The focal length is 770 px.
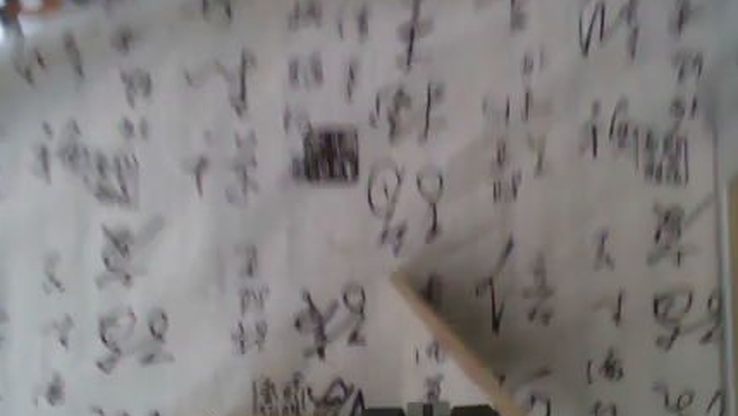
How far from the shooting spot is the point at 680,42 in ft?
1.339

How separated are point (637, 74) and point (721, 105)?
48mm

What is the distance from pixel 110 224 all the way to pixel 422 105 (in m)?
0.180

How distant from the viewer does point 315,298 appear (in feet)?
1.386

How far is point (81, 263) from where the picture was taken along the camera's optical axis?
0.437 m

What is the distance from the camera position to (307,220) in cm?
42.5

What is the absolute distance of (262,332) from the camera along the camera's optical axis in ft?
1.391

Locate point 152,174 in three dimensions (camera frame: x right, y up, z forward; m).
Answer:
(-0.117, 0.018, 0.435)

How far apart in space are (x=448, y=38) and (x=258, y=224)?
0.144 m

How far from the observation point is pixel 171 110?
1.428 feet

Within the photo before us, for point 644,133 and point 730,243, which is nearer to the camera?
point 730,243

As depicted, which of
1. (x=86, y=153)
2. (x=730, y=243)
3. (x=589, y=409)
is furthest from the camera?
(x=86, y=153)

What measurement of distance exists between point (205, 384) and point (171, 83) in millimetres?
163

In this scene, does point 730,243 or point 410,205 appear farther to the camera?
point 410,205

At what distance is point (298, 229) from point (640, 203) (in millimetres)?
185

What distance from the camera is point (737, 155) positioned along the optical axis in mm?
352

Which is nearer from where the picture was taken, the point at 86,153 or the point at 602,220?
the point at 602,220

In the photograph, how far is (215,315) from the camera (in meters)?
0.427

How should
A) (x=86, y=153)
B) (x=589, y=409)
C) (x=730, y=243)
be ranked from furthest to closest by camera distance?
(x=86, y=153)
(x=589, y=409)
(x=730, y=243)

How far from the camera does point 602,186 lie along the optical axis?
409 mm

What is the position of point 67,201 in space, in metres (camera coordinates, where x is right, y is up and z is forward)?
(-0.162, 0.003, 0.440)

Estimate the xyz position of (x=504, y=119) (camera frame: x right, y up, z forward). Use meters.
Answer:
(0.074, 0.048, 0.416)

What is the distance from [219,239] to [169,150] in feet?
0.184
